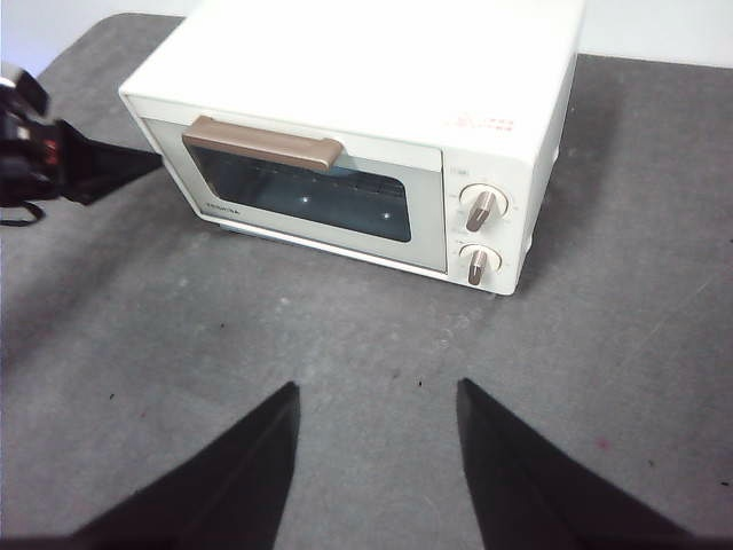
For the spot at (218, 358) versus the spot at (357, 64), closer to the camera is the spot at (357, 64).
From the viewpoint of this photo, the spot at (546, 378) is 46.7 centimetres away.
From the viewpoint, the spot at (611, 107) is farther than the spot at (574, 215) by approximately 8.5 centimetres.
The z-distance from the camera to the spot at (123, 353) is 53.4 centimetres.
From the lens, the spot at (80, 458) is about 47.5 centimetres away.
